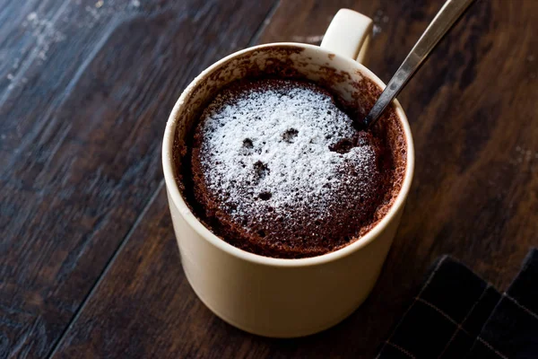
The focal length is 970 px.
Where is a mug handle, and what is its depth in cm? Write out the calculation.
Pixel: (349, 34)
Edge pixels: (334, 52), (363, 15)
Apparent span = √((363 - 334)² + (52 - 15)²) = 47 px
Physical span ≈ 1.7 cm
Depth = focal length × physical span / apparent span = 970 × 1.7 / 47 = 35.1 cm
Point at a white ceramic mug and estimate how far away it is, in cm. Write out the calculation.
Pixel: (281, 278)
Edge pixels: (270, 335), (299, 44)
Apparent span = √((299 - 270)² + (335 - 44)²) = 292 px
Physical span ≈ 10.2 cm
Depth = focal length × physical span / apparent span = 970 × 10.2 / 292 = 33.9 cm
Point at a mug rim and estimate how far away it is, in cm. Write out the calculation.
Pixel: (271, 259)
Edge pixels: (163, 164), (411, 182)
Apparent span = √((411 - 163)² + (182 - 164)²) = 249 px
Physical span ≈ 8.1 cm
Depth = focal length × physical span / apparent span = 970 × 8.1 / 249 = 31.6 cm
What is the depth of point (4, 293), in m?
0.380
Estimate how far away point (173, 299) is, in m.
0.381
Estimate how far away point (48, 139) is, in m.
0.408
